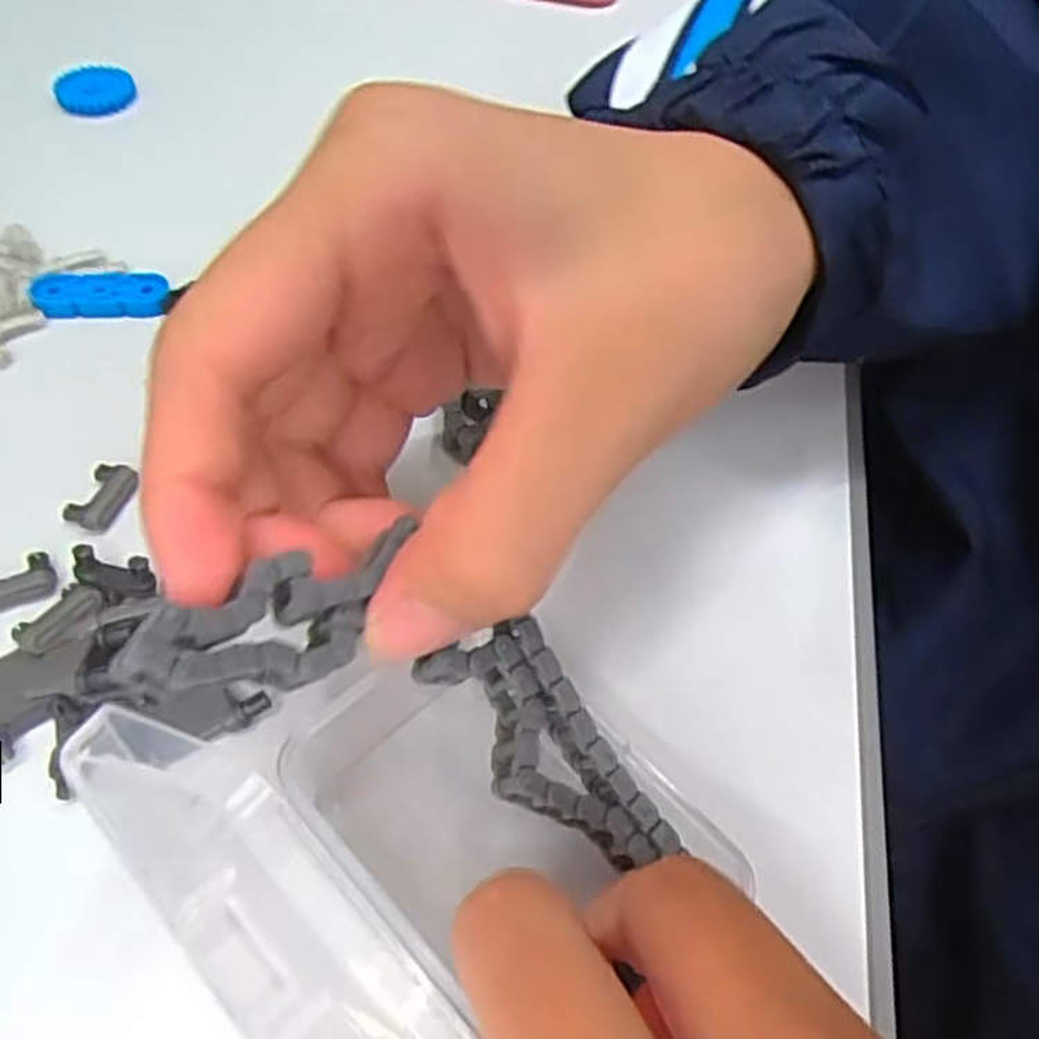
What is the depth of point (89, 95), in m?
0.312
